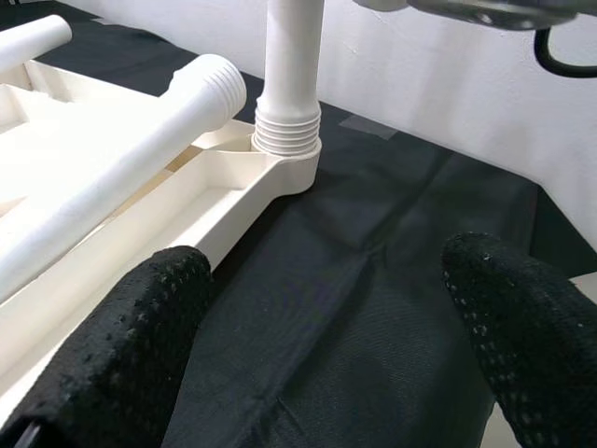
[request] Between the corner socket @ <296, 173> and pixel <373, 185>, what's the distance? Tell me briefly.
[reply] 76 mm
[request] Between pixel <500, 63> and pixel <284, 351>, what's the distance? Tell me briefly.
[reply] 318 mm
[request] Between pixel <312, 172> and pixel <431, 226>, what's the distance? Tell me briefly.
[reply] 104 mm
[request] Between pixel <306, 269> and pixel <438, 413>, what's the distance? Tell me briefly.
[reply] 111 mm
[request] Is the camera more than 130 mm away from pixel <438, 413>?
[reply] Yes
